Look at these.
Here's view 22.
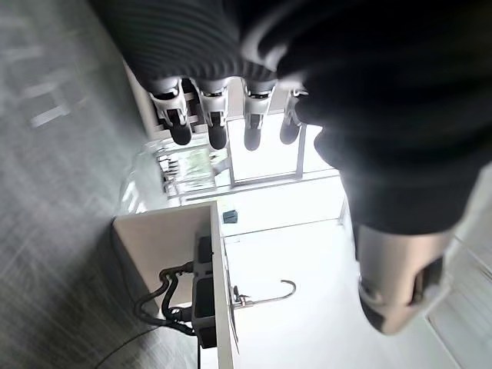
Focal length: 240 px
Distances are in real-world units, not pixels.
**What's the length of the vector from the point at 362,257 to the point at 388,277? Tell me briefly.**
Approximately 0.3in.

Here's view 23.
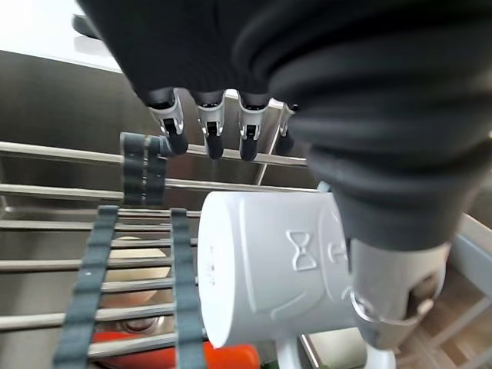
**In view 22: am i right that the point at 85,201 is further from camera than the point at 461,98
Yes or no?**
yes

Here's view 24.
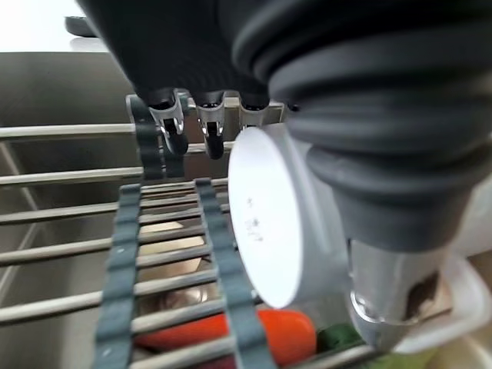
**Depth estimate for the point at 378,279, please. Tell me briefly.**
2.7in, roughly.

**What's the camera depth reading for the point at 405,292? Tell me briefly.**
It's 2.6in away.

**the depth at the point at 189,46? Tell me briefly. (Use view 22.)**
Somewhere near 2.4in.

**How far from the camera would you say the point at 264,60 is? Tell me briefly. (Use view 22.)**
Roughly 2.2in.

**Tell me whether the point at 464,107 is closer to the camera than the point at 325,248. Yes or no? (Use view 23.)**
yes

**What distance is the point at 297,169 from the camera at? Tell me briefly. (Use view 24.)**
Its depth is about 3.0in.

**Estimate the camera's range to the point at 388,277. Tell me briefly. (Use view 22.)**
Approximately 2.6in.

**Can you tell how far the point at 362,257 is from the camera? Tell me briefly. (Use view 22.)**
2.8in from the camera.

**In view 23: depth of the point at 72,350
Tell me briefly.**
Depth: 4.6in.

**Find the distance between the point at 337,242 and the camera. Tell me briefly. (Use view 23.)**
That's 4.2in.

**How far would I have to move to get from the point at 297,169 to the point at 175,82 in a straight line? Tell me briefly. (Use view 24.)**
roughly 2.2in

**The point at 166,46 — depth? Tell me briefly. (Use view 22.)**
It's roughly 2.4in from the lens.

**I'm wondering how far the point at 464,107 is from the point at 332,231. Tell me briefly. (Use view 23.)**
Somewhere around 2.9in.

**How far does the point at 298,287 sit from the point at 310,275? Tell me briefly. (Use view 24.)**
Roughly 0.5in.

